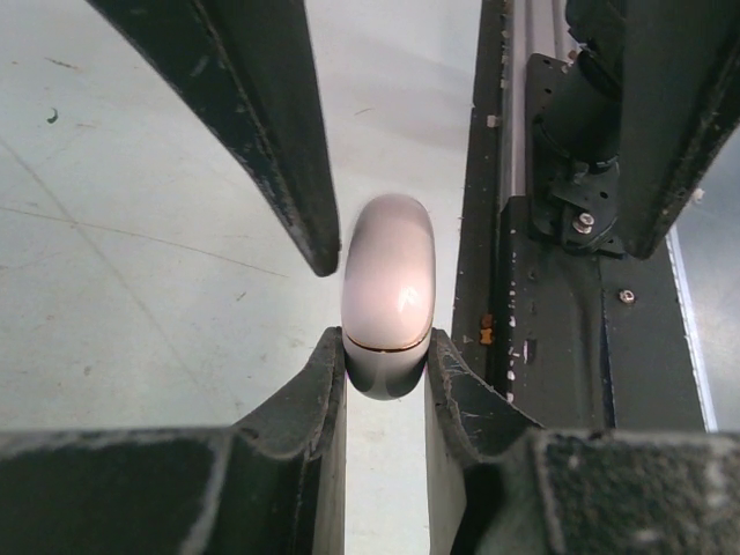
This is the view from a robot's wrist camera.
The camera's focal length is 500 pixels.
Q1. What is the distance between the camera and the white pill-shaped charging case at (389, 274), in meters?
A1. 0.12

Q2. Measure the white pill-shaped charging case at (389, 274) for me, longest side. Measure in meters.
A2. 0.06

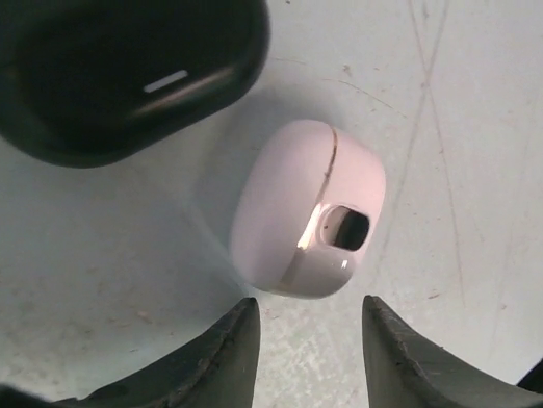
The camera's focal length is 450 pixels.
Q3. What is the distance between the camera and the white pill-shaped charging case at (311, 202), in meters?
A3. 0.12

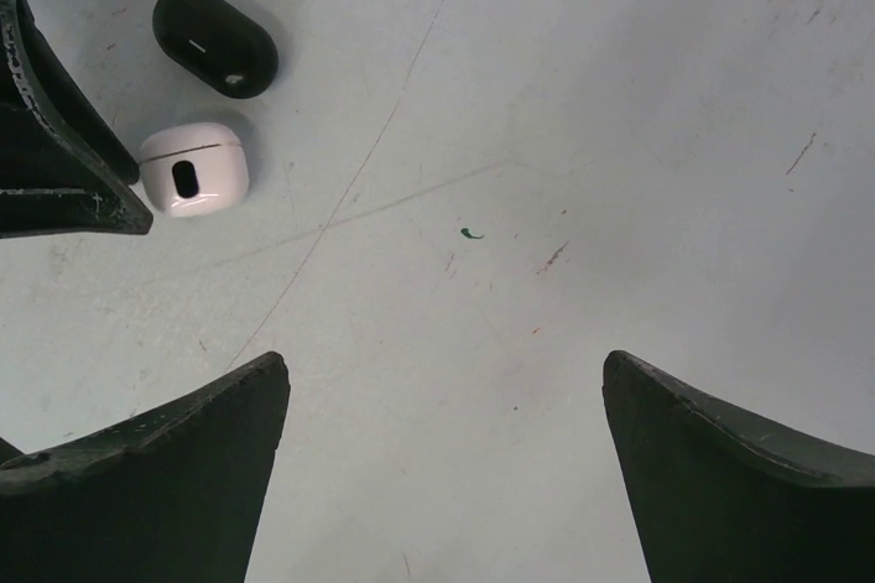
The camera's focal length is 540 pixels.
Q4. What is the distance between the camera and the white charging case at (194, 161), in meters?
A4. 0.27

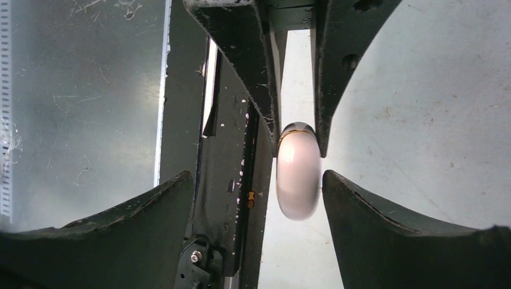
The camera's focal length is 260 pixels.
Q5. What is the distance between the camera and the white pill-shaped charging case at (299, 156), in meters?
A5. 0.14

